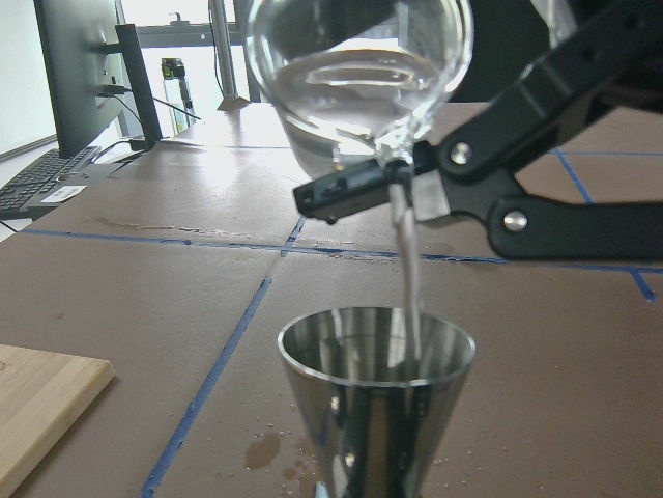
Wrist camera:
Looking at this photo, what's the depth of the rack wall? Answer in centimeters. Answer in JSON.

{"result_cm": null}

farther from camera: the surface at (643, 34) than the steel jigger? Answer in JSON.

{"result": false}

